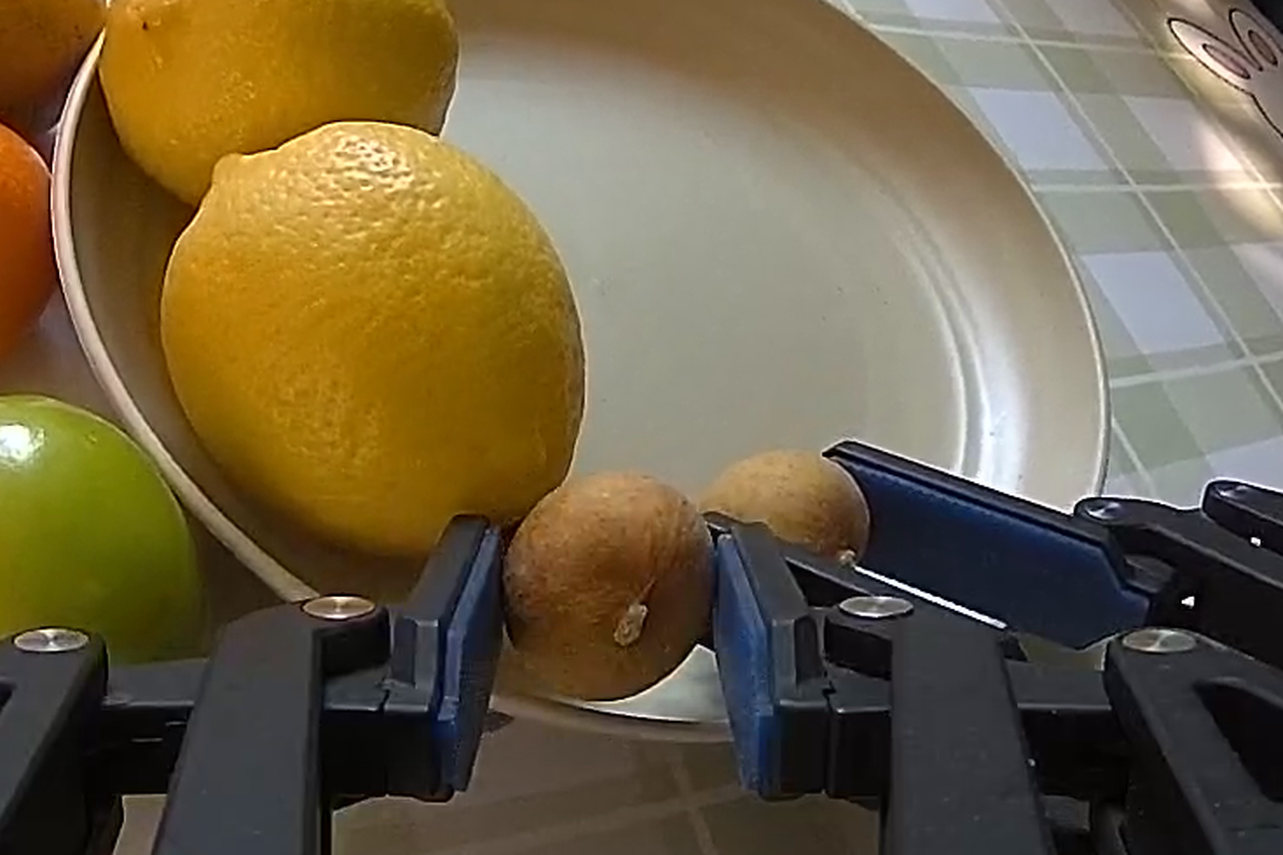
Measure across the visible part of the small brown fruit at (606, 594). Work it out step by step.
Real size ≈ 2.5 cm
Opposite edges: (603, 699), (610, 473)
Apparent size = √((610 - 603)² + (699 - 473)²) = 226 px
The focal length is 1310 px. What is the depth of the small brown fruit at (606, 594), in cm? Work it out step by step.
Distance = focal length × real size / apparent size = 1310 × 2.5 / 226 = 14.5 cm
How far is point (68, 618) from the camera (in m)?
0.134
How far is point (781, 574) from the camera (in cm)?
12.9
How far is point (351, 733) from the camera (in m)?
0.096
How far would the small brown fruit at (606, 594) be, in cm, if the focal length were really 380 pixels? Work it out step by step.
Distance = focal length × real size / apparent size = 380 × 2.5 / 226 = 4.2 cm
